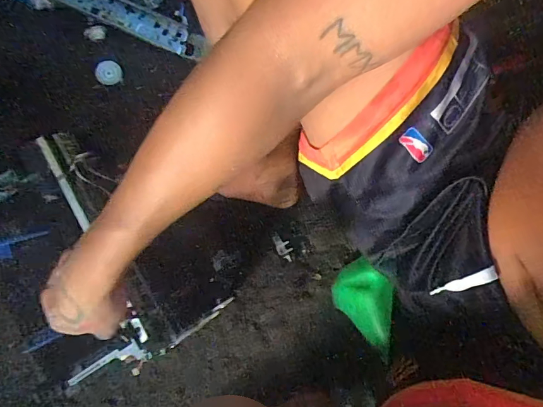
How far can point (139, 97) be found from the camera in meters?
0.809

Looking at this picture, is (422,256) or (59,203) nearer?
(422,256)

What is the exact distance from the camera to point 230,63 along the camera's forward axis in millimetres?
228

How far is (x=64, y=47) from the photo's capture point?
750mm

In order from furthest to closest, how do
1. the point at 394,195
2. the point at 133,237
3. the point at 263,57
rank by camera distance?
the point at 394,195 > the point at 133,237 > the point at 263,57

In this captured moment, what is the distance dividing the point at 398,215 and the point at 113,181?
16.69 inches

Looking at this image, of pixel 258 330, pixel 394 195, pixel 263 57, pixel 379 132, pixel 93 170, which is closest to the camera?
pixel 263 57

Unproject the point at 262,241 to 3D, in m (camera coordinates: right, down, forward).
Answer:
(-0.015, 0.064, 0.684)

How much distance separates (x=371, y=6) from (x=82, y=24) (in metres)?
0.735

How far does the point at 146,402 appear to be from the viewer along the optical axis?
2.100 ft

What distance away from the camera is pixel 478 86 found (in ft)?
1.088

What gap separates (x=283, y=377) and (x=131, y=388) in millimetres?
246

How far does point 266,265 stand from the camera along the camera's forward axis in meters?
0.679

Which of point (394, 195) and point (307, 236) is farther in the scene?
point (307, 236)

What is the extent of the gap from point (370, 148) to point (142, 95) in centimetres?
59.8

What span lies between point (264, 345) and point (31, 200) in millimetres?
427

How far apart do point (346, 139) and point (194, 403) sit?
1.647 feet

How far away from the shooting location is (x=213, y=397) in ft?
2.072

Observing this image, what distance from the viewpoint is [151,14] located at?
0.773 m

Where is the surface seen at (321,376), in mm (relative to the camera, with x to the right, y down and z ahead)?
(77, 267, 617)

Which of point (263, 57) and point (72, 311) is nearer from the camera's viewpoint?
point (263, 57)

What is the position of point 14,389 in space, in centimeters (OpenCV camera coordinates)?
(-40.4, 29.3, 63.0)

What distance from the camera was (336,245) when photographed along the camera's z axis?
0.685m
